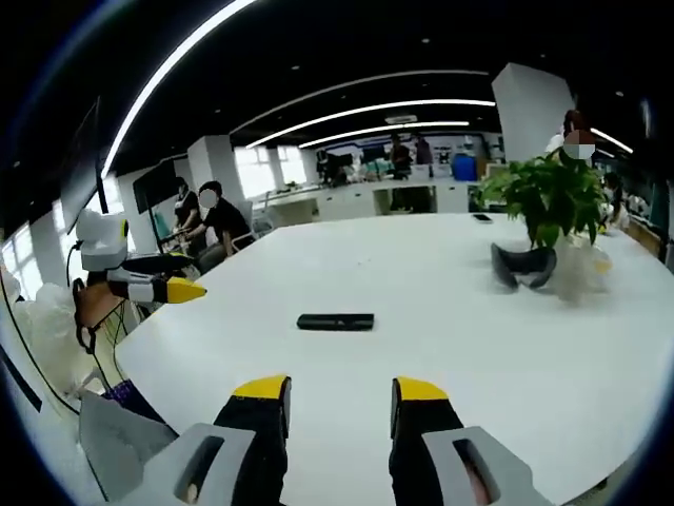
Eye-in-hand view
The camera sees point (412, 308) at a depth of 16.5 inches.
Of point (417, 261) and point (463, 167), the camera is closer to point (417, 261).
Checking point (403, 269) against point (367, 253), the farther from the camera turns out to be point (367, 253).
From where the picture was taken, point (486, 266) is about 19.3 inches away.
Seen from the camera, point (271, 214) lies at a depth of 116.8 inches.
